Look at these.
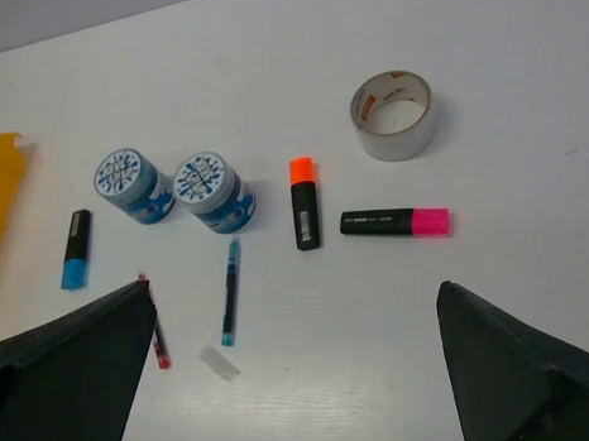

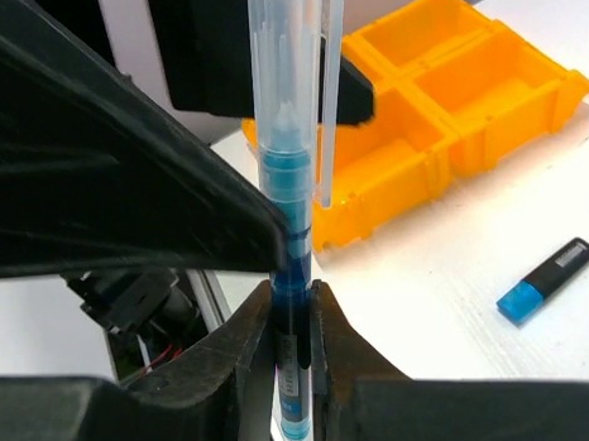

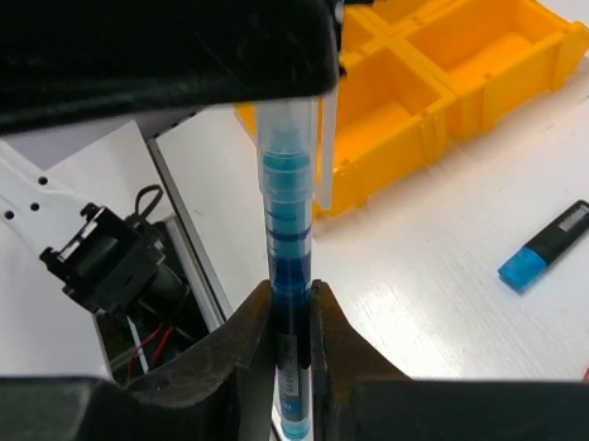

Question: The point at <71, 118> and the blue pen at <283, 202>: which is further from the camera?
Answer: I think the blue pen at <283, 202>.

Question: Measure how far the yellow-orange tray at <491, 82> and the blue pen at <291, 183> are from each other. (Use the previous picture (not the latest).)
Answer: They're about 59.1 cm apart.

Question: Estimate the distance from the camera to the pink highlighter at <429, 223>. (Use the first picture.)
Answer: I'd say 46.1 cm.

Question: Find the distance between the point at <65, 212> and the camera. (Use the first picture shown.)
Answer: The camera is 66.2 cm from the point at <65, 212>.

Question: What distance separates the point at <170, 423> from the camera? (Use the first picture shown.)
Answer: Approximately 48.2 cm.

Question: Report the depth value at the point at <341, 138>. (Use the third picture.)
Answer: 57.4 cm.

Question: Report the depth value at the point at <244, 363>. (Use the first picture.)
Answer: Around 48.2 cm.

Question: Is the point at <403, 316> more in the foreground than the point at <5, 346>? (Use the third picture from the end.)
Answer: no

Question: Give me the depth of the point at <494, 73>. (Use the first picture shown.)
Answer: Estimated at 52.5 cm.

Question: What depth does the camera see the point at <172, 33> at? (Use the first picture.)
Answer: Approximately 75.1 cm.

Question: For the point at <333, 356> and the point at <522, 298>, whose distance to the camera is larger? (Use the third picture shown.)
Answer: The point at <522, 298> is further away.

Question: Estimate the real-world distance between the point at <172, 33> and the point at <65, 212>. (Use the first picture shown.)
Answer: They're about 30.8 cm apart.

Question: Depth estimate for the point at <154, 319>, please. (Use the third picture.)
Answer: Depth: 49.7 cm.

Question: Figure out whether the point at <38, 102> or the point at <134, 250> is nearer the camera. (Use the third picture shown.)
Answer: The point at <38, 102> sits closer.

